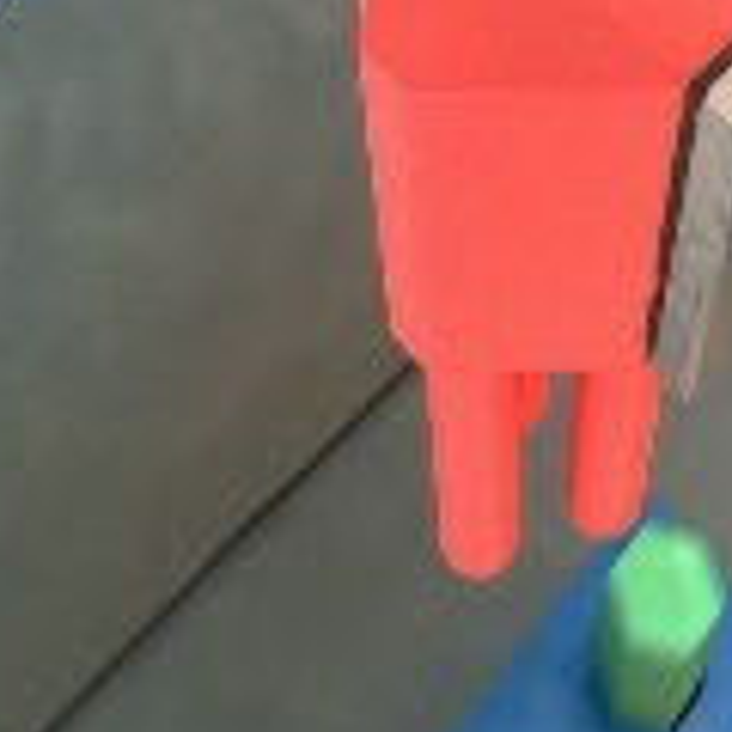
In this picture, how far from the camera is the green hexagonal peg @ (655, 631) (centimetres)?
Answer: 32.5 cm
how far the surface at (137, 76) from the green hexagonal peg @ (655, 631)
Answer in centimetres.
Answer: 28.8 cm
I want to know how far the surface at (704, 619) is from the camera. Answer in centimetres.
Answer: 32.5 cm
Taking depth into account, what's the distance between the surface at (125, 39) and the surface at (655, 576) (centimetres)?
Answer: 28.8 cm
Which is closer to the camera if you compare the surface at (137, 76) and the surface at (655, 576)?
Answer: the surface at (655, 576)
